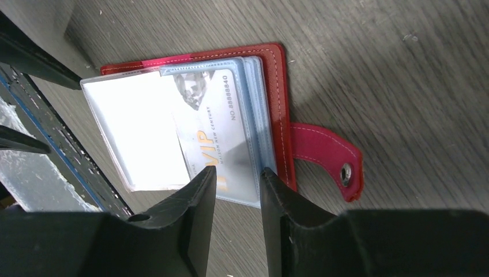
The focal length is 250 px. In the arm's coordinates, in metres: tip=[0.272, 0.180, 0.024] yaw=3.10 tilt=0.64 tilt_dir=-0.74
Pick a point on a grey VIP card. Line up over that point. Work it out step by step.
Grey VIP card: at (216, 139)
Going straight down, the gripper lands at: (238, 169)
Offset right in the picture ~ -0.015 m
Offset up in the picture ~ 0.017 m
Picture right, in the arm's axes = (cos(yaw), sin(yaw)) = (cos(3.10), sin(3.10)) = (-0.999, 0.042)
Picture up, in the arm's axes = (-sin(yaw), cos(yaw)) = (-0.042, -0.999)
Move = offset right * picture right + offset up * picture up = -0.015 * (-0.999, 0.042) + 0.017 * (-0.042, -0.999) = (0.014, -0.018) m
Goal = tip + move = (0.272, 0.180) + (0.014, -0.018) = (0.286, 0.162) m
Distance to move = sqrt(0.014**2 + (-0.018)**2) = 0.023 m
Lined up before the move (within 0.02 m)? 0.023 >= 0.02, so no
